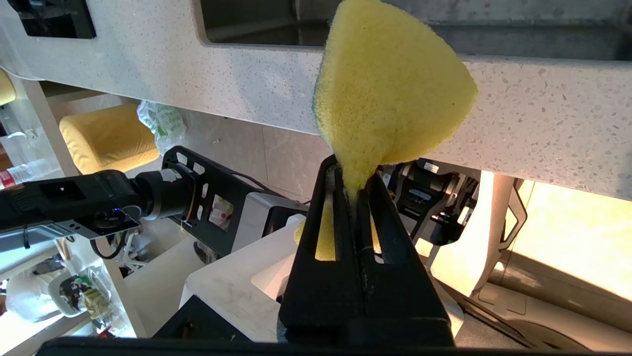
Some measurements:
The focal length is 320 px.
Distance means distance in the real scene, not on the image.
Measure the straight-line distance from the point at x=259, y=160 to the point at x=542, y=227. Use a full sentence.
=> As the crow flies, the point at x=259, y=160 to the point at x=542, y=227 is 4.3 feet.
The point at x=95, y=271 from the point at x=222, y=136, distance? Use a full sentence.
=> Between the point at x=95, y=271 and the point at x=222, y=136, the distance is 3.0 feet.
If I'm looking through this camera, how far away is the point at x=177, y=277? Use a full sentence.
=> From where the picture was taken, the point at x=177, y=277 is about 5.9 feet away.
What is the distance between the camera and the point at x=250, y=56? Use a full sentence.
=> The picture puts the point at x=250, y=56 at a depth of 1.4 feet.
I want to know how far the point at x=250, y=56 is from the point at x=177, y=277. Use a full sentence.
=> The distance of the point at x=250, y=56 from the point at x=177, y=277 is about 5.6 feet.
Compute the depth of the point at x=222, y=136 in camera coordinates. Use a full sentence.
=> Looking through the camera, the point at x=222, y=136 is about 6.1 feet away.
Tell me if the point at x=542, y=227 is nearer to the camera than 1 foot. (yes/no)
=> No
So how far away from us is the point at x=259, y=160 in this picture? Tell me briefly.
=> The point at x=259, y=160 sits 5.7 feet from the camera.
